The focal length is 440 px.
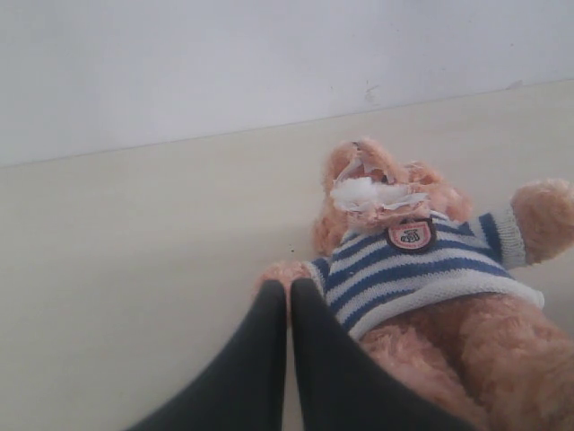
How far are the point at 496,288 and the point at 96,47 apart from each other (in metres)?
0.542

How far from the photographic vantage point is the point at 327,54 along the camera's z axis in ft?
2.033

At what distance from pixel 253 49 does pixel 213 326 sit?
388 mm

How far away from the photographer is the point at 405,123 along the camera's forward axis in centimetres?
63.0

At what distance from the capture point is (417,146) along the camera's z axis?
56.8 cm

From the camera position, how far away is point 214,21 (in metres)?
0.572

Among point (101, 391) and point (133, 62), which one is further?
point (133, 62)

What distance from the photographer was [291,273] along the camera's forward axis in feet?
0.975

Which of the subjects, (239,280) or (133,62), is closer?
(239,280)

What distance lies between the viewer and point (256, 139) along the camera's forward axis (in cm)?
64.8

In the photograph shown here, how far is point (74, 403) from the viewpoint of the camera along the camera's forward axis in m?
0.316

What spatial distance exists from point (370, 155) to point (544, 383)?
0.207m

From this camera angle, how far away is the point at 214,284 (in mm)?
401

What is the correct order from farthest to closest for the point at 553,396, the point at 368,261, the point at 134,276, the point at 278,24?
the point at 278,24
the point at 134,276
the point at 368,261
the point at 553,396

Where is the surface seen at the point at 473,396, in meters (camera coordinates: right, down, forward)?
(0.091, 0.097, 0.217)

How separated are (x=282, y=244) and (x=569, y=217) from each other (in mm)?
242

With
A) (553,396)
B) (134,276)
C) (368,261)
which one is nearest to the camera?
(553,396)

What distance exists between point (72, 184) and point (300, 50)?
0.358 m

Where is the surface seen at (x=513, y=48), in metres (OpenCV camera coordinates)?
(0.332, -0.213, 0.649)

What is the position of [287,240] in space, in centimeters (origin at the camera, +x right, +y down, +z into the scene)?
(0.2, 4.5, 44.1)

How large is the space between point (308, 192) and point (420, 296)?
267mm

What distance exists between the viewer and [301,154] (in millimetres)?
591
